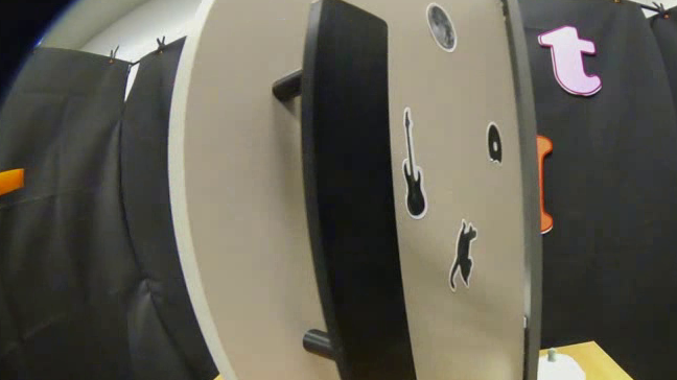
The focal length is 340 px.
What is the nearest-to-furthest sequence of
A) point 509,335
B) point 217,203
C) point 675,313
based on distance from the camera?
point 217,203 → point 509,335 → point 675,313

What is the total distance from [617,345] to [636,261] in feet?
1.064

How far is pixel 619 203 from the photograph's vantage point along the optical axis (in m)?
0.700

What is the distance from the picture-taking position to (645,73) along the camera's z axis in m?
0.710

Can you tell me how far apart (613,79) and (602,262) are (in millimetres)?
673

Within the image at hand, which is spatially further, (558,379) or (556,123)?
(556,123)

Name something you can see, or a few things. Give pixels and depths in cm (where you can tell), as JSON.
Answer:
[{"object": "long black handle", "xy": [353, 214]}, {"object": "white lidded jar", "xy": [559, 377], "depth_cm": 40.6}, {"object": "door", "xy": [463, 183]}]

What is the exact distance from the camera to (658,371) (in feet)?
1.893

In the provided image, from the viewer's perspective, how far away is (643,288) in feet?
2.116

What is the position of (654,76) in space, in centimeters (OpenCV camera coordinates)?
(97.7, -53.3, 69.8)

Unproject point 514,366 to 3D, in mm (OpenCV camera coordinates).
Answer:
(207, 250, 315)

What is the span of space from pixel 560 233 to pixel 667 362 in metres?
0.729

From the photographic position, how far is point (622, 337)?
64.5 cm

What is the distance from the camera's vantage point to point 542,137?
77.1 centimetres

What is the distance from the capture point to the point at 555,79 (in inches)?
30.61

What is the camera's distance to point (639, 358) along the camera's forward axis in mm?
610

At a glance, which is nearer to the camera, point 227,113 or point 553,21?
point 227,113

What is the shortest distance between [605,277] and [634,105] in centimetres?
64.0
